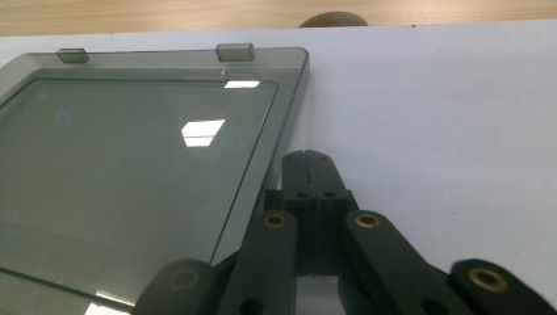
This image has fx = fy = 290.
Depth to point (342,137), please.
A. 12.5cm B. 8.6cm
A
Which has the larger distance to the camera, point (163,171) or point (47,100)?
A. point (163,171) B. point (47,100)
B
So is point (470,93) further from the camera than 25cm, would you say?
A. Yes B. No
B
Please estimate how far point (329,145) lies from point (47,100).
A. 2.8cm B. 9.7cm C. 5.3cm D. 18.0cm
D
Point (329,145) closer than point (45,148)?
A. Yes B. No
A
What's the depth to point (511,95)?
A. 24.0cm B. 11.7cm C. 5.7cm
B
